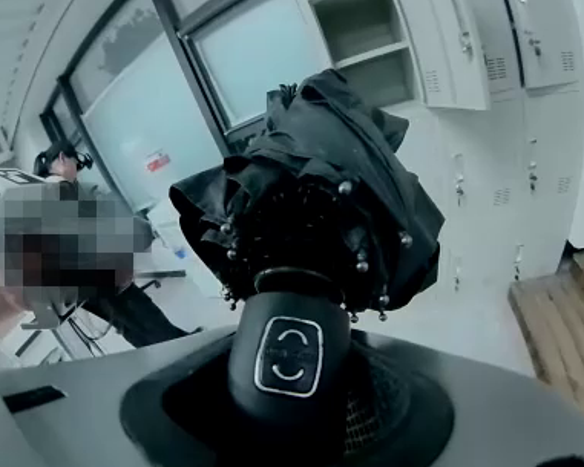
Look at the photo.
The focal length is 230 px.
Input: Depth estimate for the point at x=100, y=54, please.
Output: 1435 mm
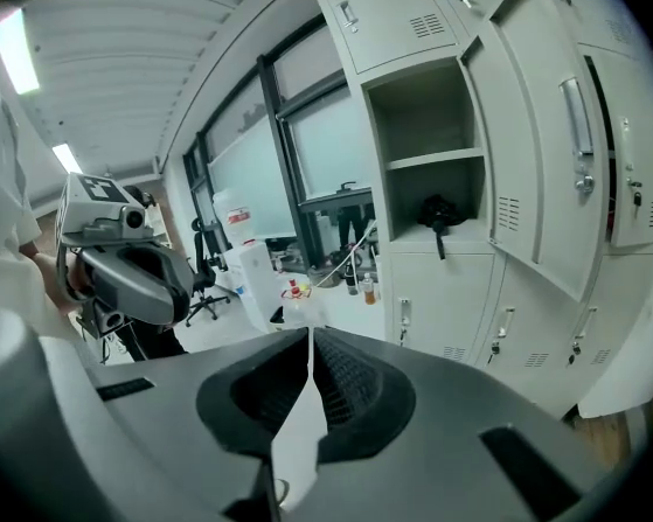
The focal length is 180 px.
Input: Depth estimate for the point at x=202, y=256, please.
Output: 1932 mm
